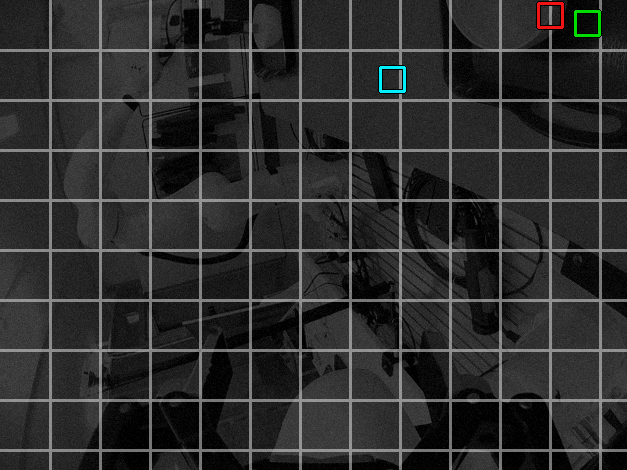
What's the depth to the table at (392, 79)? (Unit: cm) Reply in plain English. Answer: The z-distance from the camera to the table at (392, 79) is 43 cm.
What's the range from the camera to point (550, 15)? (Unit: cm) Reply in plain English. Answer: The depth of point (550, 15) is 16 cm.
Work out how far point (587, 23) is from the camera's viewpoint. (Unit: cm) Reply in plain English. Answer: The distance from the camera to point (587, 23) is 17 cm.
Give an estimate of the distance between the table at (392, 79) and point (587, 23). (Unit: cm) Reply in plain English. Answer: Between the table at (392, 79) and point (587, 23), the distance is 28 cm.
